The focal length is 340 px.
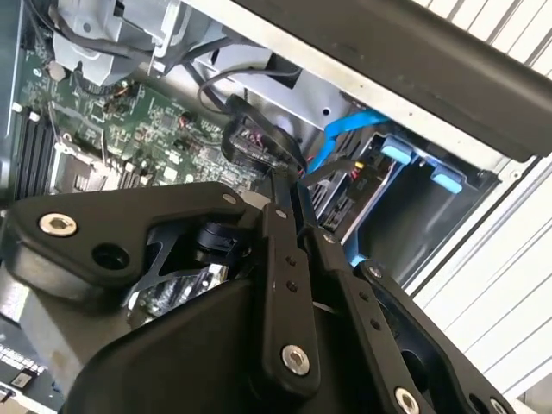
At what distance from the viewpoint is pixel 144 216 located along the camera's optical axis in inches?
3.31

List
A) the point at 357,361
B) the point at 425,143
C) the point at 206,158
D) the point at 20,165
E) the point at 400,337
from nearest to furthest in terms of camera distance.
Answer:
the point at 357,361, the point at 400,337, the point at 425,143, the point at 206,158, the point at 20,165

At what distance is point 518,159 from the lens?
16.6 centimetres

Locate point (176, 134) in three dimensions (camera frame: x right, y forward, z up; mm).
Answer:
(-103, 359, 75)

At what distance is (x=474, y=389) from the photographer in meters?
0.08

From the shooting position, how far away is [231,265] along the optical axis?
11.3 centimetres

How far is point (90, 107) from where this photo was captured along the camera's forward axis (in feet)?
1.20

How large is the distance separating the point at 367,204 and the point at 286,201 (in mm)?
94

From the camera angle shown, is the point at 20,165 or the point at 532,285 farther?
the point at 20,165

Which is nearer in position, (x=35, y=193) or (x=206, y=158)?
(x=206, y=158)

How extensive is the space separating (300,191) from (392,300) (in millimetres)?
63

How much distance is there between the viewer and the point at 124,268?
0.226 feet

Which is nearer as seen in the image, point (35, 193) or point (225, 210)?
point (225, 210)

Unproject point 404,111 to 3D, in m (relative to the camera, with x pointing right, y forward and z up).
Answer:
(0.064, 0.168, 0.046)

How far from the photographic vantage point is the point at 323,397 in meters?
0.07

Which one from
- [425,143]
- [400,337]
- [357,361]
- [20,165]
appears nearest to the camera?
[357,361]

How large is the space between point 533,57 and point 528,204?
13.8 cm

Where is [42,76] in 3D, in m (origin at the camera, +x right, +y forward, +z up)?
(-0.250, 0.363, 0.139)

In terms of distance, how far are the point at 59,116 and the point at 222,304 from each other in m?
0.39

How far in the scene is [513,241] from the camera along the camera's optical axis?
1.148 feet

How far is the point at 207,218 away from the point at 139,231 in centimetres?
2.7

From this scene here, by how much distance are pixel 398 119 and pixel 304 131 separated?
0.18 metres

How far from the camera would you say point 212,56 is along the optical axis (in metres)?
0.24
